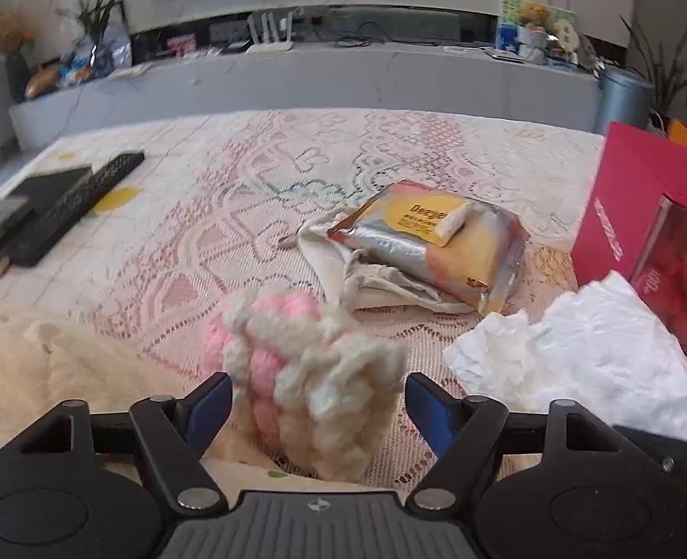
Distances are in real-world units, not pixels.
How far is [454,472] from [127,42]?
7.300 feet

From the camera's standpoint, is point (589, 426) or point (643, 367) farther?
point (643, 367)

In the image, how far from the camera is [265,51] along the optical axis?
4.815ft

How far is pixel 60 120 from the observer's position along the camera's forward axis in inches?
64.23

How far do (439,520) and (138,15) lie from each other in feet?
7.31

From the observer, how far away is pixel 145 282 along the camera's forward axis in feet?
0.90

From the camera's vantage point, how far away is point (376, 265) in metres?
0.24

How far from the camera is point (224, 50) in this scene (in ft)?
5.06

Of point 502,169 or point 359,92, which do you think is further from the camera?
point 359,92

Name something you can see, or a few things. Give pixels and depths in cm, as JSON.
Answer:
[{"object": "beige cloth pouch", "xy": [370, 270], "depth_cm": 24.0}, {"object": "foil wet-wipe pack", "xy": [434, 244], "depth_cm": 24.1}]

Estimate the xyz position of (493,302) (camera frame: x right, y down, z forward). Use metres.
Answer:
(0.087, 0.013, 0.224)

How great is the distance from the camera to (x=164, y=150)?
1.516 feet

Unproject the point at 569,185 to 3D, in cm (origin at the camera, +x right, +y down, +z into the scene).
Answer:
(24.6, -10.2, 38.2)

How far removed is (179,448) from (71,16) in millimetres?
2369

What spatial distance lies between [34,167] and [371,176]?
0.52 m

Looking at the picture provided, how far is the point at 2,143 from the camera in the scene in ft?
5.45

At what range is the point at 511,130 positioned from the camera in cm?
49.7

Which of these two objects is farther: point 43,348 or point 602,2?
point 602,2
